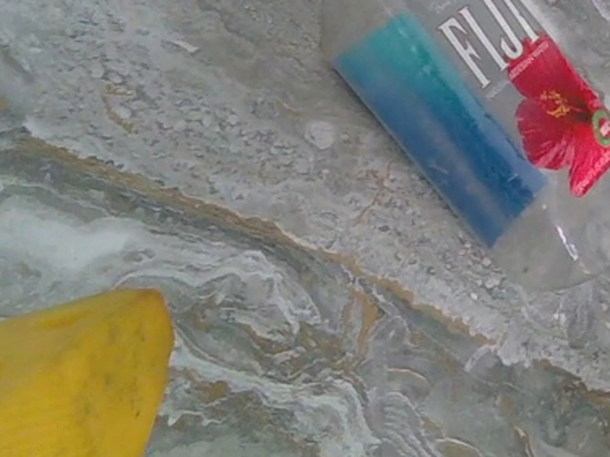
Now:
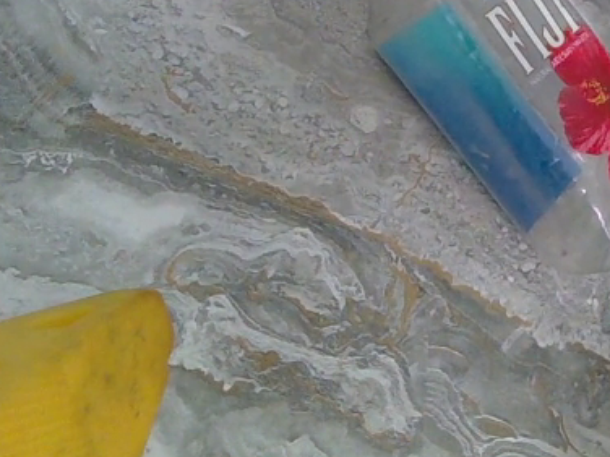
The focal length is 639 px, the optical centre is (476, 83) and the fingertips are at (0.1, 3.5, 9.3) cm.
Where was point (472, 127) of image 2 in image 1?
[429, 142]
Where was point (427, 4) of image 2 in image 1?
[380, 16]
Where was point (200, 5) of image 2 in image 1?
[144, 20]
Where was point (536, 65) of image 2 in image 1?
[492, 78]
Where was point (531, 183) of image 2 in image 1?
[490, 200]
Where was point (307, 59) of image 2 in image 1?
[258, 73]
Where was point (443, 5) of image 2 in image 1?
[396, 18]
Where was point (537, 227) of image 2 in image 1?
[501, 242]
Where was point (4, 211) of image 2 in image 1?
out of view
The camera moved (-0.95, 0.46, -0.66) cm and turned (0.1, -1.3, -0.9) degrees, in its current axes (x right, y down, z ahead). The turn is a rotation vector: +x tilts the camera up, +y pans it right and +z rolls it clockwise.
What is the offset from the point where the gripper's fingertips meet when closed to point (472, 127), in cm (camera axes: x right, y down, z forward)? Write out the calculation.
Match in image 1: (429, 142)
Lens distortion: small
Without the rotation = (429, 142) rotated by (-0.1, 1.3, 0.9) degrees = (443, 142)
Parallax in x = 443 - 472 = -29 px
Pixels from centre = 443 - 476 = -33 px
Depth = (focal length × move right - pixels from centre × move ahead) / parallax = (639 × (-0.95) - (-33) × (-0.66)) / (-29) = (-607.05 - 21.78) / (-29) = -628.83 / (-29) = 21.7 cm
Right of the camera = (x - centre x) × depth / focal length = (472 - 476) × 21.7 / 639 = -0.1 cm
Down from the camera = (y - centre y) × depth / focal length = (127 - 83) × 21.7 / 639 = 1.5 cm
From the fingertips = (right, down, depth) - fingertips = (-0.1, 1.5, 21.7) - (0.1, 3.5, 9.3) = (-0.2, -2.0, 12.4) cm
If I closed now, would that point be between the fingertips? no
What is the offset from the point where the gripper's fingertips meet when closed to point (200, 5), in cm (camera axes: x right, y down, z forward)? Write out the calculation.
Match in image 1: (144, 20)
Lens distortion: small
Without the rotation = (144, 20) rotated by (-0.1, 1.3, 0.9) degrees = (163, 17)
Parallax in x = 163 - 200 = -37 px
Pixels from centre = 163 - 476 = -313 px
Depth = (focal length × move right - pixels from centre × move ahead) / parallax = (639 × (-0.95) - (-313) × (-0.66)) / (-37) = (-607.05 - 206.58) / (-37) = -813.63 / (-37) = 22.0 cm
Right of the camera = (x - centre x) × depth / focal length = (200 - 476) × 22.0 / 639 = -9.5 cm
Down from the camera = (y - centre y) × depth / focal length = (5 - 83) × 22.0 / 639 = -2.7 cm
From the fingertips = (right, down, depth) - fingertips = (-9.5, -2.7, 22.0) - (0.1, 3.5, 9.3) = (-9.6, -6.2, 12.7) cm
If I closed now, would that point be between the fingertips? no
